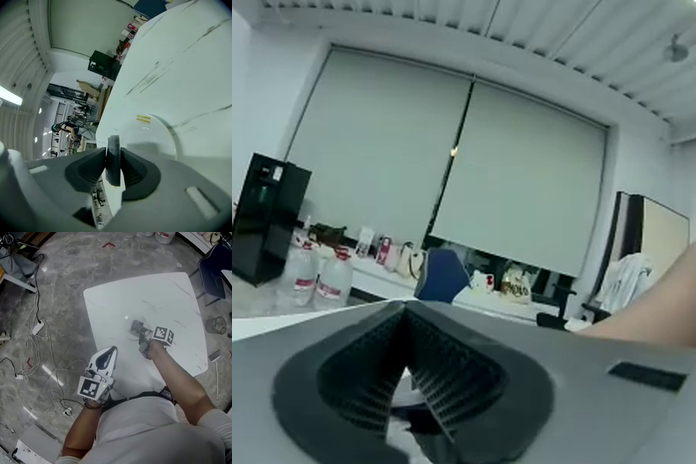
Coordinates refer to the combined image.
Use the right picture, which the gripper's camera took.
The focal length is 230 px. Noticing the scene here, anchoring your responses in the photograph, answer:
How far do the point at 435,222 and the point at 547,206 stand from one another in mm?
1288

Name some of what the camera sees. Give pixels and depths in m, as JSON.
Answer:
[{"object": "black cabinet", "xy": [258, 216], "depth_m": 1.392}]

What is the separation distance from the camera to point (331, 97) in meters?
2.048

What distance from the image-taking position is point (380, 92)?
2163 millimetres

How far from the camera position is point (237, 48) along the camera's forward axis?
4.826 ft

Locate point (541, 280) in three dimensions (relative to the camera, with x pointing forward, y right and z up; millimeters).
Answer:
(2935, 963, -608)

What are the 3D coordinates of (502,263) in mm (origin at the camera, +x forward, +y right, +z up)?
(2762, 442, -372)

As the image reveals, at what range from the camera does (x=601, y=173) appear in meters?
2.760

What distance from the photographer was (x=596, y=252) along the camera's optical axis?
2.672 m

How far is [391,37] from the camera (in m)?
1.845

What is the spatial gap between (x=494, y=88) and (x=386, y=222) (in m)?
1.988

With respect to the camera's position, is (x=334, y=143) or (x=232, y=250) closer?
(x=232, y=250)

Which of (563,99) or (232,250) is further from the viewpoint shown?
(563,99)

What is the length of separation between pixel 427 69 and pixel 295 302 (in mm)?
2765

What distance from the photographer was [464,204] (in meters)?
2.476

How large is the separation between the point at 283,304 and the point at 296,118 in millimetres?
2003

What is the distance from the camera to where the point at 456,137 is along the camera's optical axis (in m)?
2.389

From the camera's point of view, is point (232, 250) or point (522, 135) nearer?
point (232, 250)
